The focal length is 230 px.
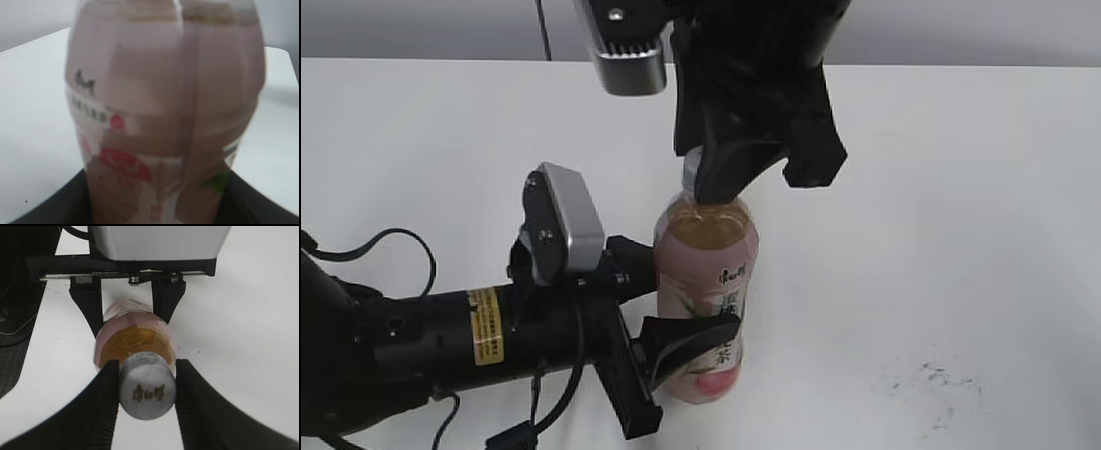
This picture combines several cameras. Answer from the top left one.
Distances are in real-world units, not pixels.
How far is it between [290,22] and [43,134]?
41.4cm

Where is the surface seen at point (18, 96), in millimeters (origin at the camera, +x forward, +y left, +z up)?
(285, 164, 11)

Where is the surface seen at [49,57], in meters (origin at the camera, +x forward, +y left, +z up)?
(0.376, 0.165, 0.079)

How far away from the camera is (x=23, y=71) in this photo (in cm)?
33.3

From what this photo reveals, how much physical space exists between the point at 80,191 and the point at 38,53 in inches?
14.25

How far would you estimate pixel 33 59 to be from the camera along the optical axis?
14.24 inches

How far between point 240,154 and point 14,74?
309 mm

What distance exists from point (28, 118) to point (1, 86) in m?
0.083

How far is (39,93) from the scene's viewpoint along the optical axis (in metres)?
0.296

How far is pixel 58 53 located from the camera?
1.287ft

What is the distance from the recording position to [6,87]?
0.299 metres

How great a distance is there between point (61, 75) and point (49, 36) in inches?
6.13

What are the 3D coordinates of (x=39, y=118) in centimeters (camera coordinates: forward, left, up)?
(25.8, 12.5, -1.4)

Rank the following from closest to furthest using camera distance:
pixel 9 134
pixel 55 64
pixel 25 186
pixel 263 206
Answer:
pixel 263 206 < pixel 25 186 < pixel 9 134 < pixel 55 64

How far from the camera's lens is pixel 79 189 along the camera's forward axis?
0.261 ft

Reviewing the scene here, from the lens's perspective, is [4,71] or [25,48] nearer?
[4,71]

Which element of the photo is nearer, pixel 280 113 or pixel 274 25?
pixel 280 113

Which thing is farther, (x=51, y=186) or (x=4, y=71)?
(x=4, y=71)

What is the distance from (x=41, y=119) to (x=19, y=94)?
0.061 meters

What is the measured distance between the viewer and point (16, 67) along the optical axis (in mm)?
340

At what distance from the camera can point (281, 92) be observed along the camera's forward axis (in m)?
0.313

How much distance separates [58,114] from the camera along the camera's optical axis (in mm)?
266

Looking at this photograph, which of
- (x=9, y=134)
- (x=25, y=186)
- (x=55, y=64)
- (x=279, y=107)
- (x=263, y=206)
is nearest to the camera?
(x=263, y=206)
